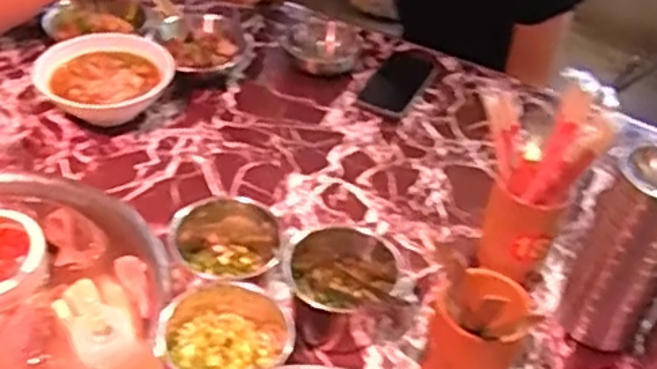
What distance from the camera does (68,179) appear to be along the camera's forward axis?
929 millimetres

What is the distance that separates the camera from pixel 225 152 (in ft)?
3.282

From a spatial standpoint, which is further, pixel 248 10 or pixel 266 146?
pixel 248 10

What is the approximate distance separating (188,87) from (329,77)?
21.6 centimetres

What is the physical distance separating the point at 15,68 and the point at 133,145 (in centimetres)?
25.5

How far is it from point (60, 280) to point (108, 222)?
3.34 inches

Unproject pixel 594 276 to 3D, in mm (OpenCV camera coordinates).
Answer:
(270, 93, 769)

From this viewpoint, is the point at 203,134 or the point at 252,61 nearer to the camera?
the point at 203,134

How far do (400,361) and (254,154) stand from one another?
1.197 feet

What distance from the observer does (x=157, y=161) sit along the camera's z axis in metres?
0.985

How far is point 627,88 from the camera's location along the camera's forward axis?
273.4 centimetres

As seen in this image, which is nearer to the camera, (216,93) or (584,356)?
(584,356)

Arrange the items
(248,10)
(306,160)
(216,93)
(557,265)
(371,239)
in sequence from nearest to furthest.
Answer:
1. (371,239)
2. (557,265)
3. (306,160)
4. (216,93)
5. (248,10)

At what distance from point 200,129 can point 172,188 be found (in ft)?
0.412

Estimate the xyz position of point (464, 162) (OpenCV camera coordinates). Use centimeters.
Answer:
(18.4, -2.9, 102.4)

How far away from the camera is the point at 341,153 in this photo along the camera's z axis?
1023mm

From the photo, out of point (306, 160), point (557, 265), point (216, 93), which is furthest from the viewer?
point (216, 93)

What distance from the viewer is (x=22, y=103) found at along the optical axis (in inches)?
41.22

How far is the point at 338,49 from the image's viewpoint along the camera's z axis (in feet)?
3.844

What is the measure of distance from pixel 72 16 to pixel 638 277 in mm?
873

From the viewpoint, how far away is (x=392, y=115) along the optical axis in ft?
3.592

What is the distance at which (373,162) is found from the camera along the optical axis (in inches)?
40.21

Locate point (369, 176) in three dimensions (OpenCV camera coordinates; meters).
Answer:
(0.054, -0.011, 0.995)
